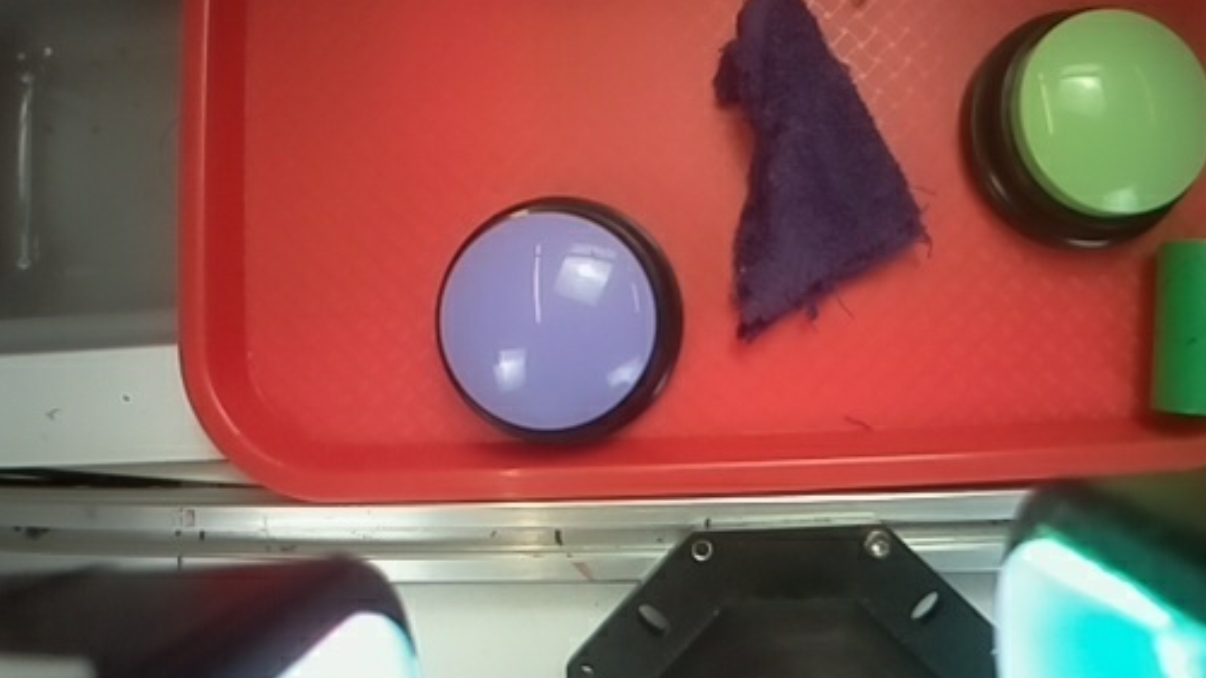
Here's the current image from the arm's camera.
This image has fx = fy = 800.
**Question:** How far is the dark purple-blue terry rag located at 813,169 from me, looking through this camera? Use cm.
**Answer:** 27.0 cm

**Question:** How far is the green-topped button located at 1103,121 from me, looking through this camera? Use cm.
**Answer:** 26.5 cm

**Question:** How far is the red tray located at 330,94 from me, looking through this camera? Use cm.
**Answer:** 29.0 cm

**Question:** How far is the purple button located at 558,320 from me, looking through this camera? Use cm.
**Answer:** 25.7 cm

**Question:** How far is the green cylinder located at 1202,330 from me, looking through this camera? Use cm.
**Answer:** 27.4 cm

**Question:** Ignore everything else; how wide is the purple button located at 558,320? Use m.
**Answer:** 0.081 m

